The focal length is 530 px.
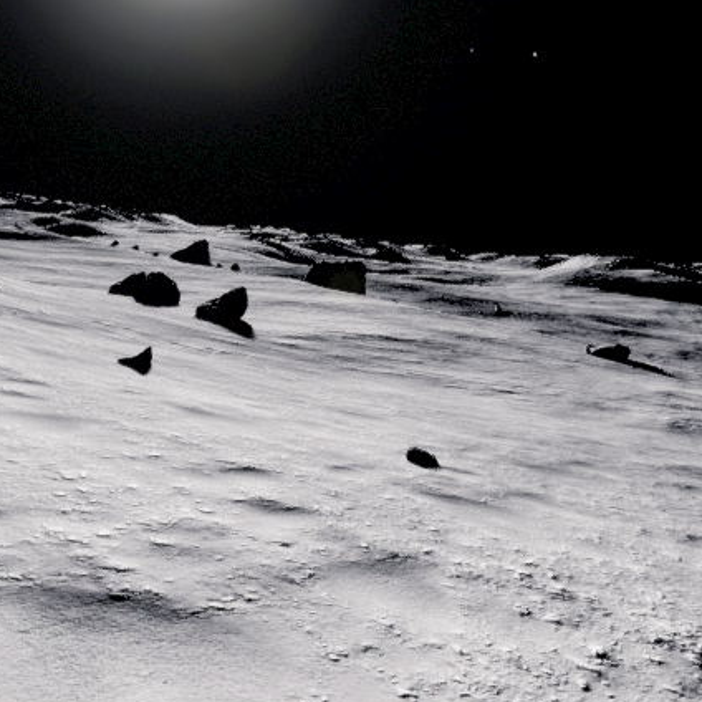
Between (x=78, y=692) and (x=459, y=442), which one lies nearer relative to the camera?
(x=78, y=692)

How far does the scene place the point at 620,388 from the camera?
25.5m

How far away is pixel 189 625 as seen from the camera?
2.40m

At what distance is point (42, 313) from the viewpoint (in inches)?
696

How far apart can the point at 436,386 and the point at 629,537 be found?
14181 mm

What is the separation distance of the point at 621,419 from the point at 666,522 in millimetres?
12085

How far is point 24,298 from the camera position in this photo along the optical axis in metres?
20.0

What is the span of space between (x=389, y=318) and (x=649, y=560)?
41128 mm

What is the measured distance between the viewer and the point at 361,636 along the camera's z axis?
8.55ft

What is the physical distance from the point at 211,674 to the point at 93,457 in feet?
10.2

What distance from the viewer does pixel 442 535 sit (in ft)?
14.7

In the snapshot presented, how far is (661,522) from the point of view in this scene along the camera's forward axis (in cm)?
716

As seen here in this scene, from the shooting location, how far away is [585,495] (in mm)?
7942

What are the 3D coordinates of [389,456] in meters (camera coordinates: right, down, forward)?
(0.61, 1.63, 7.90)

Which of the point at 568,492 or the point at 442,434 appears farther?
the point at 442,434

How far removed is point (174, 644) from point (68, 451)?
10.0ft

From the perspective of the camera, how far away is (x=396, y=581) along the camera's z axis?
335 centimetres

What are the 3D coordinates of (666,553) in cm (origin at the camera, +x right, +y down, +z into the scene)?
(349, 226, 544)

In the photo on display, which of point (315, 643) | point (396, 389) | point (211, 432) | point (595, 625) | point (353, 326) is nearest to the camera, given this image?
point (315, 643)

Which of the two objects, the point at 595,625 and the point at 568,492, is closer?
the point at 595,625

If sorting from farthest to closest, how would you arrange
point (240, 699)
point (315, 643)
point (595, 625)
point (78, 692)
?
point (595, 625) → point (315, 643) → point (240, 699) → point (78, 692)

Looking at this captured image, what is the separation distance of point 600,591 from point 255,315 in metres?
35.9

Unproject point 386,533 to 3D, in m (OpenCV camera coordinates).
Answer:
(0.30, 1.53, 4.24)
